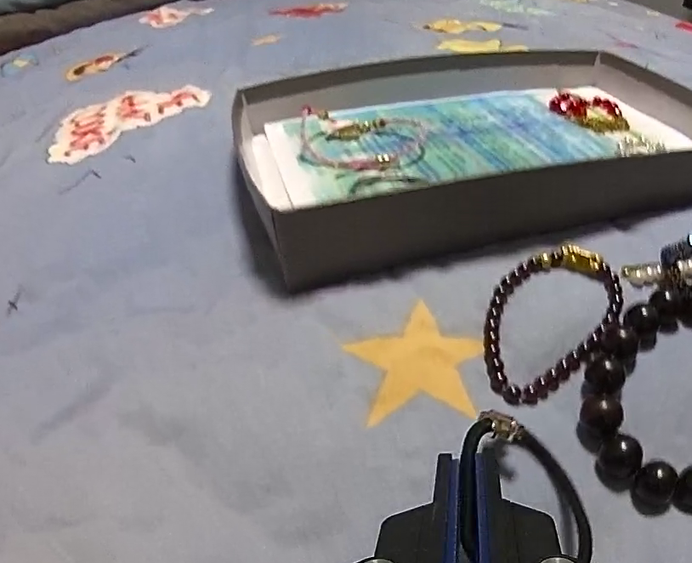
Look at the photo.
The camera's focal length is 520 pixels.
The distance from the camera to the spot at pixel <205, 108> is 40.9 cm.
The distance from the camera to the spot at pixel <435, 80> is 36.2 cm.
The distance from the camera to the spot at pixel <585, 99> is 34.9 cm.
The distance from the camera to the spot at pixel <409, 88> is 36.0 cm.
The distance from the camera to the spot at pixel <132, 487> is 13.9 cm.
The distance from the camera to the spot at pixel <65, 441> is 14.9 cm.
